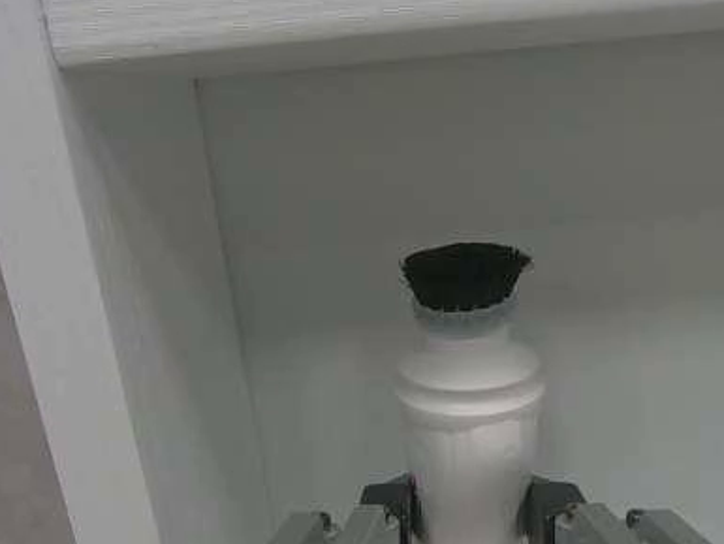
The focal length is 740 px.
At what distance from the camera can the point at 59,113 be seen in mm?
128

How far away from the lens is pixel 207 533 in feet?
0.585

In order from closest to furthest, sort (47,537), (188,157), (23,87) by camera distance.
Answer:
(23,87) < (188,157) < (47,537)

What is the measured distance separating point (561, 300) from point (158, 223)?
0.116 m

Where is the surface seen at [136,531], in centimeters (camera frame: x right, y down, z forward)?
(-4.4, 5.1, 14.5)

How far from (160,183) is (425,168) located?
7.3 centimetres

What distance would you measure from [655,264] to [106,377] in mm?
154

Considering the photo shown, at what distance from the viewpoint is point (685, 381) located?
0.223 m

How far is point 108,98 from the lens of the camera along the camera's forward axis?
0.490ft

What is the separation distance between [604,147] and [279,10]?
113 mm

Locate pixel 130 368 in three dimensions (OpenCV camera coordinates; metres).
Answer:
(-0.045, 0.019, 0.147)

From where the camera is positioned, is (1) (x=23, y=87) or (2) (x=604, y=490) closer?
(1) (x=23, y=87)

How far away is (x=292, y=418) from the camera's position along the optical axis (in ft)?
0.764

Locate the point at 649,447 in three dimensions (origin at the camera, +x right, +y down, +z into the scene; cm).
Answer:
(9.4, 5.7, 23.0)

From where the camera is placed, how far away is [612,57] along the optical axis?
8.07 inches

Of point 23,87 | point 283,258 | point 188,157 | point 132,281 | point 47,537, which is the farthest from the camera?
point 47,537

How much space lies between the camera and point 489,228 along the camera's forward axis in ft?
0.698

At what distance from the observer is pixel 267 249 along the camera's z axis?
8.53 inches

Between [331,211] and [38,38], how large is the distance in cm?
10.0

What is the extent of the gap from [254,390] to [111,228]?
97 mm

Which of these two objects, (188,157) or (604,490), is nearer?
(188,157)

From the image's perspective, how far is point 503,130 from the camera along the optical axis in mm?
207
